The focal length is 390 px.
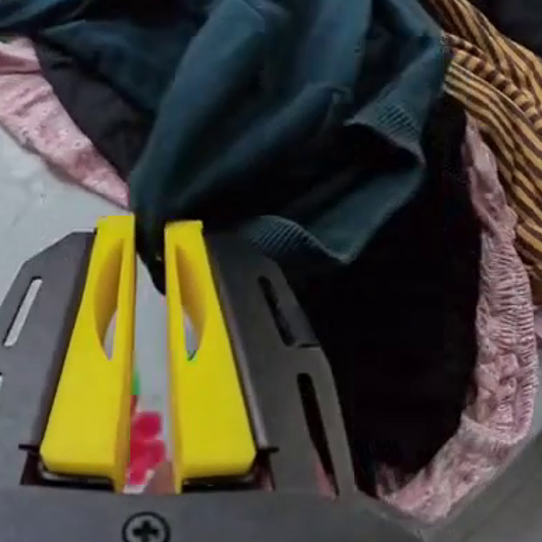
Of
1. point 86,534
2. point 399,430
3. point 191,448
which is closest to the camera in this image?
point 86,534

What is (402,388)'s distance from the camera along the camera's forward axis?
0.839 feet

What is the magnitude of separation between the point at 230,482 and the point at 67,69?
0.406 meters

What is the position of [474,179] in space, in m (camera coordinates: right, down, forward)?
(0.169, -0.067, 0.304)

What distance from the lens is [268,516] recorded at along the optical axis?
5.3 cm

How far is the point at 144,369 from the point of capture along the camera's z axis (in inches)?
10.91

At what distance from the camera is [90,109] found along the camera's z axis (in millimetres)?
320

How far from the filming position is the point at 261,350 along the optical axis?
0.269ft

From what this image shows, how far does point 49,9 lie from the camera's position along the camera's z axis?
0.320 meters

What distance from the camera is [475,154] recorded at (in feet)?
1.001

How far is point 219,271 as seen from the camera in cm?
9.7

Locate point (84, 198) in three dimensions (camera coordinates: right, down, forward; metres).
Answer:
(-0.158, -0.062, 0.305)

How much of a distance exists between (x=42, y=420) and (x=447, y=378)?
257 millimetres

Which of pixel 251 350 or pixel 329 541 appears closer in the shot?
pixel 329 541

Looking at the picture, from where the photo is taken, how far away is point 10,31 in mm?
328

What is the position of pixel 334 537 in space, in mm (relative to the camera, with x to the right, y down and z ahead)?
(12, 38, 52)

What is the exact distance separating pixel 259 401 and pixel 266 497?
0.021 m

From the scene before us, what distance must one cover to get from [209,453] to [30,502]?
3.0 centimetres

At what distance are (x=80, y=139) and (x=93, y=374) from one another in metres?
0.315

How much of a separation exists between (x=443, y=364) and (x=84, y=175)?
31.8cm

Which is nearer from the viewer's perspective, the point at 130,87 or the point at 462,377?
the point at 462,377

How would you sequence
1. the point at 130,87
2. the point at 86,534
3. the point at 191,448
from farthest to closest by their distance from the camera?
the point at 130,87
the point at 191,448
the point at 86,534
